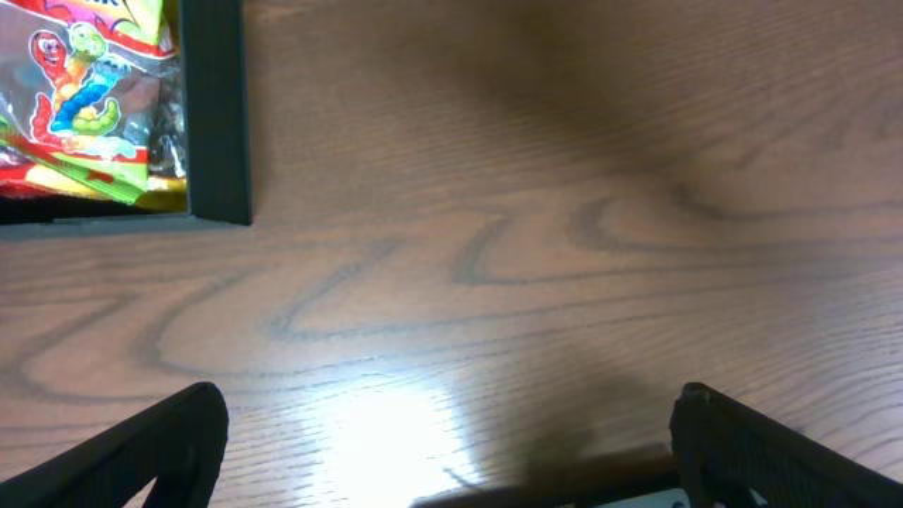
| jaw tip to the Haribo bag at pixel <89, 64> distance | 11 inches. |
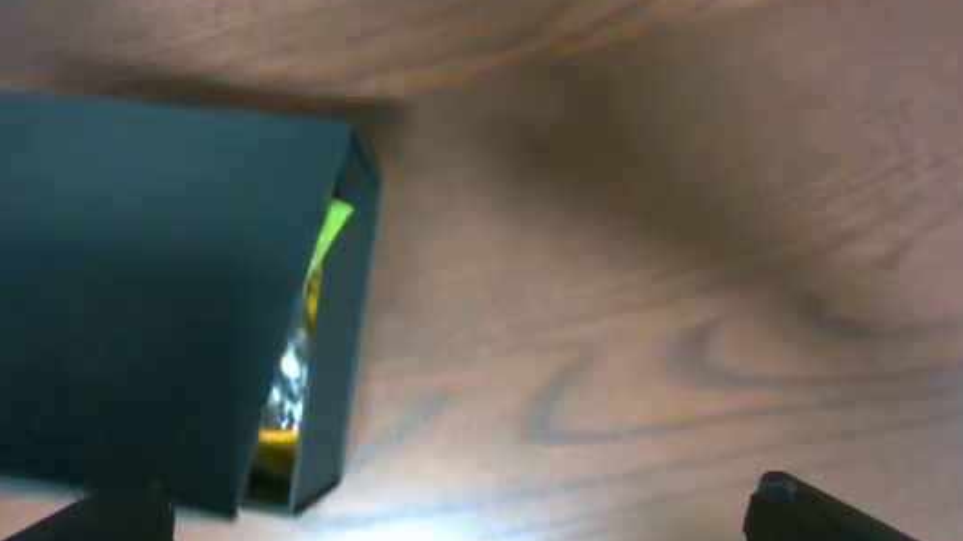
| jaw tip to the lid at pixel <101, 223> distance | 9 inches. |
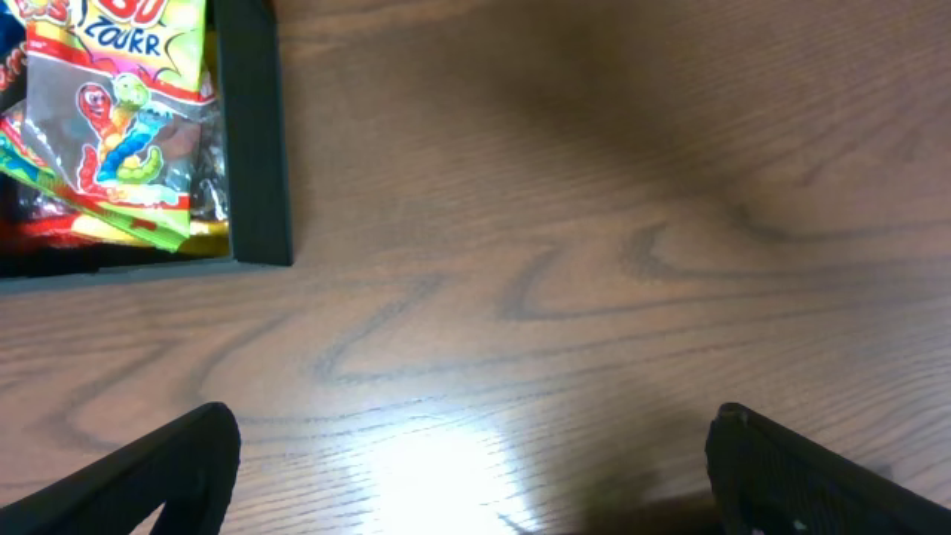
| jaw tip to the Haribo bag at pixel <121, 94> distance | 11 inches. |
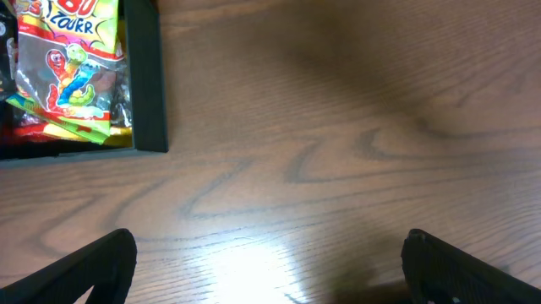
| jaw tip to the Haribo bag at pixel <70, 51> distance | 11 inches. |
